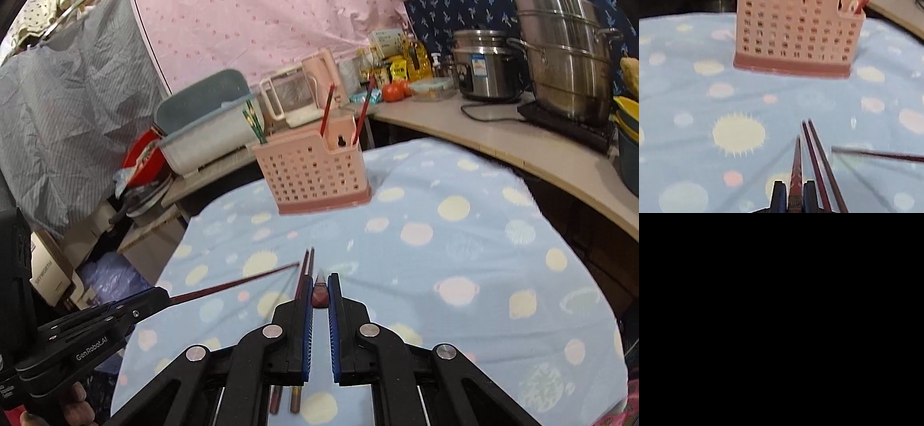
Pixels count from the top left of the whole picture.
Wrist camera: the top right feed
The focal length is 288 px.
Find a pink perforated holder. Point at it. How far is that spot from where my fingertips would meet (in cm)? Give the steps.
Where the fingertips would meet: at (793, 189), depth ≈ 13.1 cm
Pink perforated holder: at (794, 26), depth ≈ 39.2 cm
Ahead = object depth - fingertip depth = 39.2 - 13.1 = 26.1 cm
Right of the fingertips ≈ 0.0 cm
Down from the fingertips ≈ -15.8 cm
Total distance = sqrt(ahead^2 + right^2 + down^2) = sqrt(26.1^2 + 0.0^2 + (-15.8)^2) = 30.5 cm
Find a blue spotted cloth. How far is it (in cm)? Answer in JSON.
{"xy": [644, 110], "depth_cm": 33.6}
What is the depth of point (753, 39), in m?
0.41
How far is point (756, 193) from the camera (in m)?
0.27
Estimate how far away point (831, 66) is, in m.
0.44
